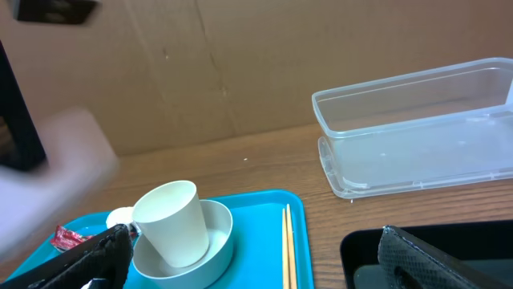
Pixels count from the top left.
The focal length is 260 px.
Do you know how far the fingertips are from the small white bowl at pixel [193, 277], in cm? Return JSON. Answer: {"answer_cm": 21.2}
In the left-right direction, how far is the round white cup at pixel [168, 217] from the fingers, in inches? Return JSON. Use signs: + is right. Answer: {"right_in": -3.6}
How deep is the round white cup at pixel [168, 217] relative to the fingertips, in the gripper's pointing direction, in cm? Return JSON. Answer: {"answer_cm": 14.3}
